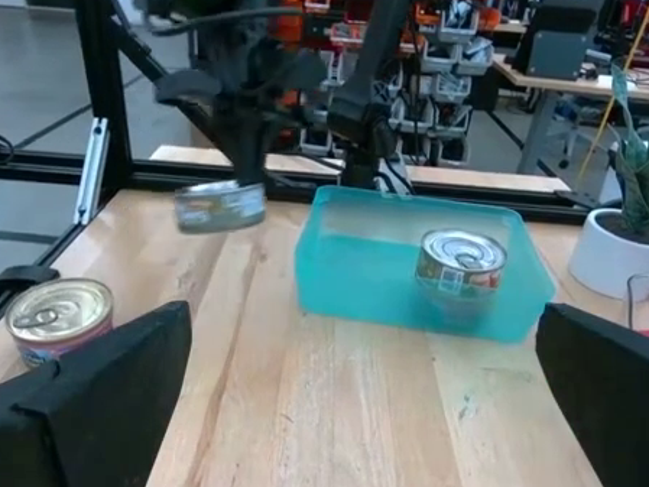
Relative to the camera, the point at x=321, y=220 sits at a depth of 61.6 cm.
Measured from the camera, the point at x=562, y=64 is 200.4 cm away.
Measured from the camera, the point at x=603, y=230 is 53.7 cm away.
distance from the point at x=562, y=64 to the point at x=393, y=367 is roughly 204.5 cm
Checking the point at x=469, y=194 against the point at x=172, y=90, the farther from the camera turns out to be the point at x=469, y=194.
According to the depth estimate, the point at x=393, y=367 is 43.0 cm from the camera.
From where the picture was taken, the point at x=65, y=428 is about 6.2 cm away.
